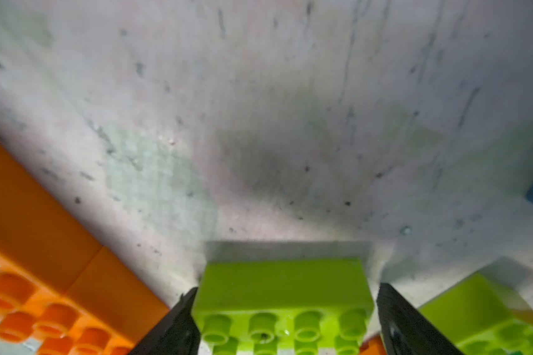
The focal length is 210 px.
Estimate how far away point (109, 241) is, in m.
0.08
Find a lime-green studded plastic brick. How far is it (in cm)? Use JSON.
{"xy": [300, 306], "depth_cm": 7.3}
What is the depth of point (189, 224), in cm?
7.8
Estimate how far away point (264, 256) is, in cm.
8.7
